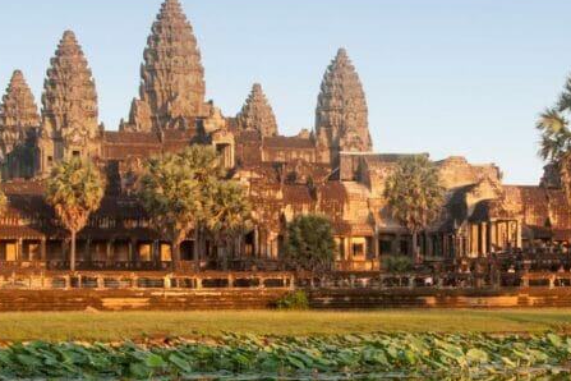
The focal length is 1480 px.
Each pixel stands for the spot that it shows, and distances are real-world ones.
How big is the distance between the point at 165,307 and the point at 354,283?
17625mm

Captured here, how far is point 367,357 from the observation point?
3026 centimetres

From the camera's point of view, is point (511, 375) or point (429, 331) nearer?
point (511, 375)

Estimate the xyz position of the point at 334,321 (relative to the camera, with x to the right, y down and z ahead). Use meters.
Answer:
(1.57, 4.22, 47.43)

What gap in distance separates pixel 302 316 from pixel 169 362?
73.3 ft

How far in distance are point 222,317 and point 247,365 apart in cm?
2077

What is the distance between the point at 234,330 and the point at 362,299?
18958 mm

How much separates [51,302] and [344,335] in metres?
20.4

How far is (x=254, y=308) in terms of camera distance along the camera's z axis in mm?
58281

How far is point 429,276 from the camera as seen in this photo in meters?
74.5

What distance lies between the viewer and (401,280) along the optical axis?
239 feet

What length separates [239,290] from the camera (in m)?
62.9

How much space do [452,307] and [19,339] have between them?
2437 centimetres

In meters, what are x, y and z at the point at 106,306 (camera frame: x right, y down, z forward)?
(-6.99, 4.52, 57.62)

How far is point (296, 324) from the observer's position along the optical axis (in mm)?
46171

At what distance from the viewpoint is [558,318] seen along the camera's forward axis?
165 ft

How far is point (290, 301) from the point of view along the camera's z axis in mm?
59302

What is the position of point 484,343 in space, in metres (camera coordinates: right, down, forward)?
(4.57, 3.50, 33.62)

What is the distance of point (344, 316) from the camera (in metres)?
51.2
